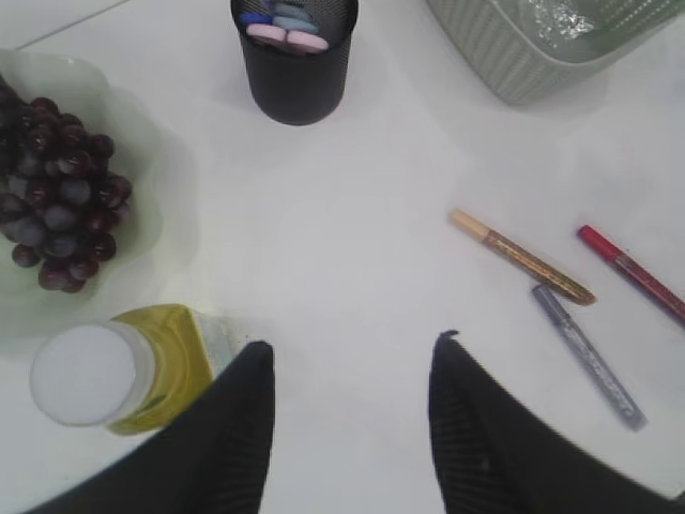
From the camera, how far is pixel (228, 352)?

35.2 centimetres.

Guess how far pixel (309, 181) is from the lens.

42.8 centimetres.

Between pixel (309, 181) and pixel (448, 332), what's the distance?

16.3 centimetres.

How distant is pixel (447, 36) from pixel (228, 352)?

32.2 centimetres.

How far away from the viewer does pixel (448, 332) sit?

41.1 centimetres.

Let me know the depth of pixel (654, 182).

44.7 centimetres.

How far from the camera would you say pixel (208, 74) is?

44.1 centimetres.

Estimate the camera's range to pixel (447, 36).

46.2 centimetres.

